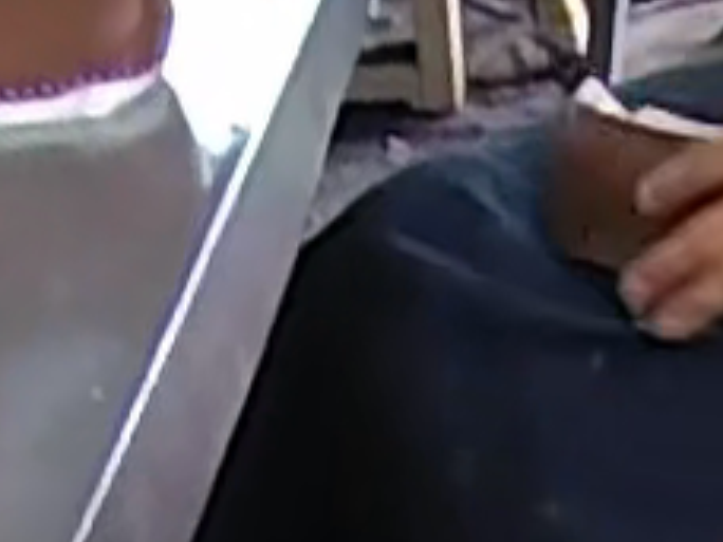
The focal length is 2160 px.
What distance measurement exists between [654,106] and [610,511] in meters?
0.186

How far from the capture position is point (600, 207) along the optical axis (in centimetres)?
94.9

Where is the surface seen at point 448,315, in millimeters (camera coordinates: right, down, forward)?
(39, 20, 973)

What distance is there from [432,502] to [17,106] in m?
0.250

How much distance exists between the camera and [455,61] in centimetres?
250.9

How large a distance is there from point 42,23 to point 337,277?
0.722 feet

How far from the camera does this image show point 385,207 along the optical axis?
1029mm

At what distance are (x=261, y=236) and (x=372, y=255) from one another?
0.313 feet

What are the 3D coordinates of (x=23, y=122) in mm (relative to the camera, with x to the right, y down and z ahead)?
(-134, -59, 879)

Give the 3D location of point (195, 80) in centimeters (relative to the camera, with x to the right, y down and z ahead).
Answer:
(-12.3, -14.2, 163.4)

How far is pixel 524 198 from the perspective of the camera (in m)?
0.984

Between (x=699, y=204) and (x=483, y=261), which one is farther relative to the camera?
(x=483, y=261)

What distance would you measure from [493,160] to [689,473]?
7.94 inches

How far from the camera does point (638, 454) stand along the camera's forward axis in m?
0.906

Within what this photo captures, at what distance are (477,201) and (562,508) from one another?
16.4 centimetres

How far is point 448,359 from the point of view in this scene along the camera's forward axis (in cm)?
96.5

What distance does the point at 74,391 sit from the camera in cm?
70.2

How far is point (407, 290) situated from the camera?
3.253 feet

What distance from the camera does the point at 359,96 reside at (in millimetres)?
2263
